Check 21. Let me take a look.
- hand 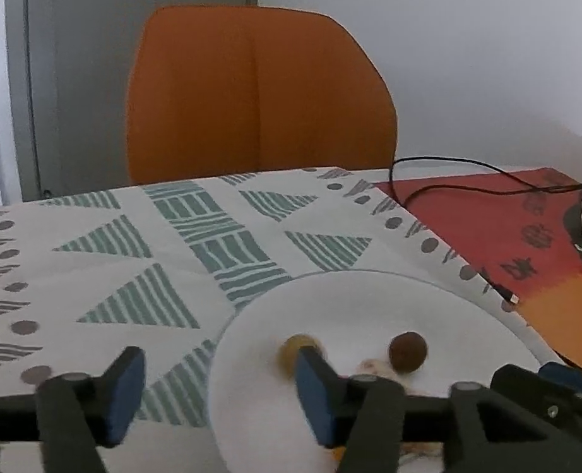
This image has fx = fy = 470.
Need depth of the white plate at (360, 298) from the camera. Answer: Roughly 11.8 inches.
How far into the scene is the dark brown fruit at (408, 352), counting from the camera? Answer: Roughly 10.7 inches.
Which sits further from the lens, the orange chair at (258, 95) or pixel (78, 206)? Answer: The orange chair at (258, 95).
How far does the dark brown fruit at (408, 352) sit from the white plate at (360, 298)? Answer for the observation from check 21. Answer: Roughly 1.9 inches.
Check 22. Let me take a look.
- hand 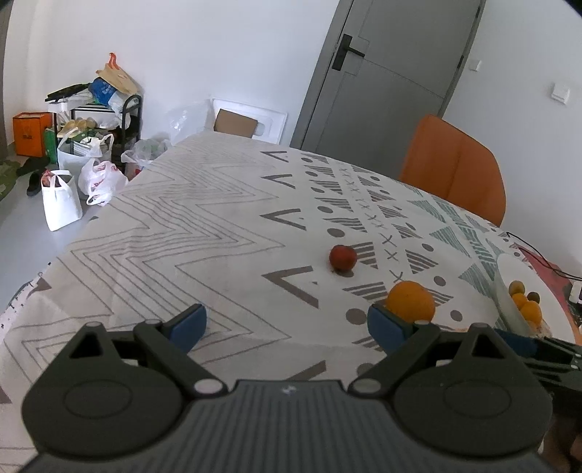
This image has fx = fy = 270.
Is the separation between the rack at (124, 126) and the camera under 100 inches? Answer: Yes.
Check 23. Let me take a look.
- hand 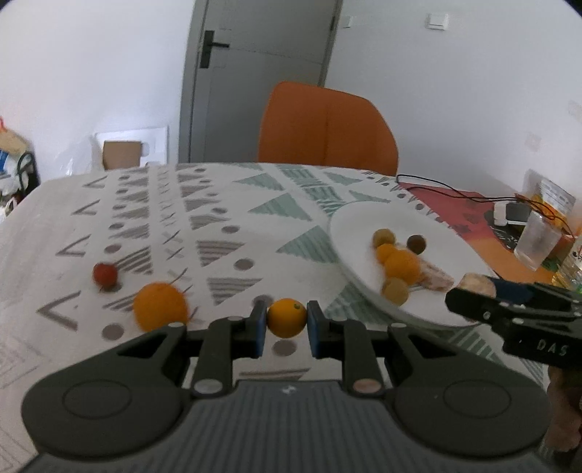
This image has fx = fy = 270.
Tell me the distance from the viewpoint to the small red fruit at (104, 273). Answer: Roughly 7.2 inches.
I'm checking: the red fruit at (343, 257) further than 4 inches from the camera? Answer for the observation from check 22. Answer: Yes.
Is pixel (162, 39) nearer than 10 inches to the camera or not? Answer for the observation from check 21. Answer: No.
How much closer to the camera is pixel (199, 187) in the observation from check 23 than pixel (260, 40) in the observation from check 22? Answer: 32.4 inches.
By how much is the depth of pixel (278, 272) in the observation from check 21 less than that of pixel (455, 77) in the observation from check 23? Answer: 14.6 inches.
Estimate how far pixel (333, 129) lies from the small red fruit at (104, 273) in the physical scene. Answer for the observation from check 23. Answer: Roughly 29.2 inches.
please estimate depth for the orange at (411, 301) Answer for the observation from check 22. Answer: Roughly 7.2 inches.
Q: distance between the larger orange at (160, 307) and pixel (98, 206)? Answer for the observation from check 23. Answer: Roughly 8.6 inches.
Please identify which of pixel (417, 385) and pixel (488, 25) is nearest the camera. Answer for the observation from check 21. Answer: Pixel (417, 385).
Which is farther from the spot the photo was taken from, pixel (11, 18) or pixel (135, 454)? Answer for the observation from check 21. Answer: Pixel (11, 18).
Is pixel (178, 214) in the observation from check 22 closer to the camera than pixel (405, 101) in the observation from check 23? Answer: Yes.
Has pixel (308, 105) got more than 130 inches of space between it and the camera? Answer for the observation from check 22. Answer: No.
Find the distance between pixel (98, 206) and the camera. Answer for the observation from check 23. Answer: Roughly 11.0 inches.
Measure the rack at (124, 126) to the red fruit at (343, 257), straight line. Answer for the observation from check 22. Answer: Roughly 62.1 inches.
